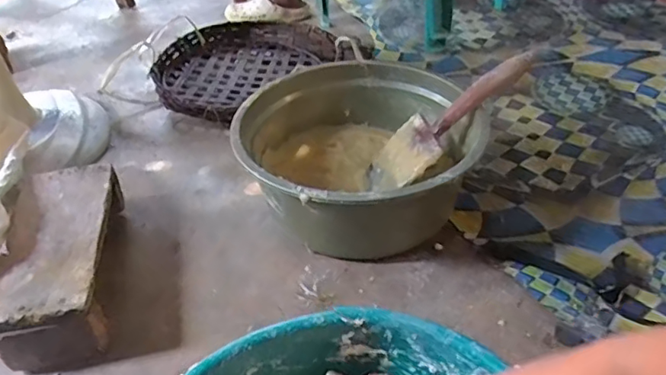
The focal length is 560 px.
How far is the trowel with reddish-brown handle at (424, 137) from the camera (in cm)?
96.0
